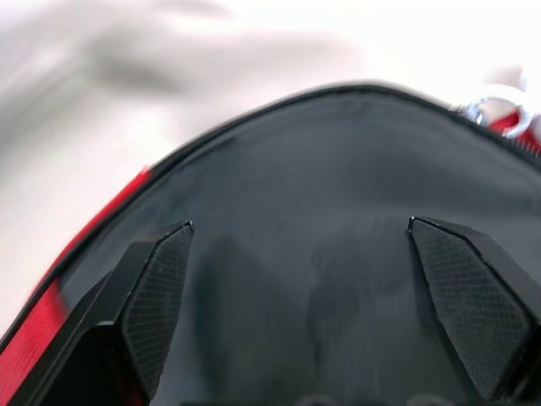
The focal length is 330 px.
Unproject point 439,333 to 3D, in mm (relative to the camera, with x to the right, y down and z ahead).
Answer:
(47, 35, 89)

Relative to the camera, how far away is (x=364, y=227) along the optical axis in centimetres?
10.9

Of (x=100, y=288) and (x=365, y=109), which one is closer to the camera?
(x=100, y=288)

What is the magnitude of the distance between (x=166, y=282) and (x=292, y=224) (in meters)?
0.05

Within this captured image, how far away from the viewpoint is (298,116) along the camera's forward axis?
5.24 inches

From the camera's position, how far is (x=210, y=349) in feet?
0.31

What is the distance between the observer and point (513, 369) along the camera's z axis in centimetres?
6.1

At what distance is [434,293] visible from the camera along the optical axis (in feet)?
0.29

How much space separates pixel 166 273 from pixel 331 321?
4.9 cm

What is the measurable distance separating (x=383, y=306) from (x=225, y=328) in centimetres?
4.6

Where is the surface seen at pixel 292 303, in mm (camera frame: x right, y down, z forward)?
(8, 30, 100)

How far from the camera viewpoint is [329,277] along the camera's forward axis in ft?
0.34

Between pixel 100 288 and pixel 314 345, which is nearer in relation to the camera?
pixel 100 288

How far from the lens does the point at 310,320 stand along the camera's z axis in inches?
3.80

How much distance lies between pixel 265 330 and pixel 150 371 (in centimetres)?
3.7

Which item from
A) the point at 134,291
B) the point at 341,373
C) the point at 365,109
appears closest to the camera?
the point at 134,291

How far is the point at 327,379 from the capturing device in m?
0.09

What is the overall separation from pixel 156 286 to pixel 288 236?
0.05 m

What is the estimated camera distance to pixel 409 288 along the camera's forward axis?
9.8cm

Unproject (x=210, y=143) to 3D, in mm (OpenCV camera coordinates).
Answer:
(-23, -24, 135)

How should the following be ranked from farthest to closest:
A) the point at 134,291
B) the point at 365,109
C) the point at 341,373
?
the point at 365,109 → the point at 341,373 → the point at 134,291

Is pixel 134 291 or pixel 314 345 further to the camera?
pixel 314 345
